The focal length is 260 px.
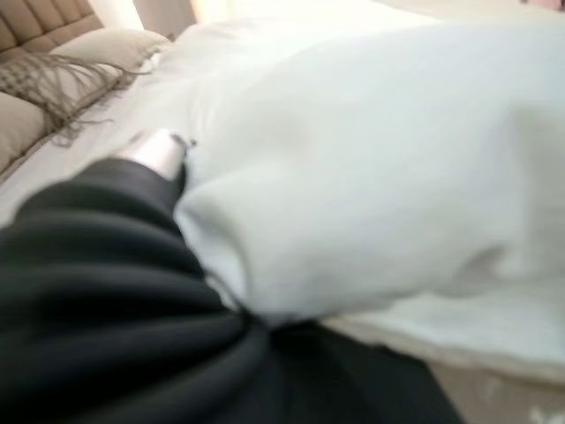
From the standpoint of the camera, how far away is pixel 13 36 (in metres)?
0.98

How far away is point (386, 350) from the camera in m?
0.06

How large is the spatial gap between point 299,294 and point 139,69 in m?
1.31

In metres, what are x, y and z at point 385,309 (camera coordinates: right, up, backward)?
(0.031, -0.024, -0.066)

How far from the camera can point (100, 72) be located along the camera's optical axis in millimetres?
903

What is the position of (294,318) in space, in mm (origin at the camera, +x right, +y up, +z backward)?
(9, -27, -67)

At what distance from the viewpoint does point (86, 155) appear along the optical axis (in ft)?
1.93

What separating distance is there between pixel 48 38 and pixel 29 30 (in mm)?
90

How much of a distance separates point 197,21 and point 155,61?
57.90 inches

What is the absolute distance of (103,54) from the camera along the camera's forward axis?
3.331 feet

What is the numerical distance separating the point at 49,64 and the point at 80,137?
14.45 inches

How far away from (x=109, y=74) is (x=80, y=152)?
49.1 cm

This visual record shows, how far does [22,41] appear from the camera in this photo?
1.01m

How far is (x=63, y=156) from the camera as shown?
2.007 ft

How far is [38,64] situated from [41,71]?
2.24 inches

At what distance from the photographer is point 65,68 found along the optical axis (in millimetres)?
824

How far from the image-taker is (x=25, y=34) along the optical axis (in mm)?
1029

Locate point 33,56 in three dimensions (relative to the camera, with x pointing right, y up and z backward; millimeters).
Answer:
(-748, 519, -853)
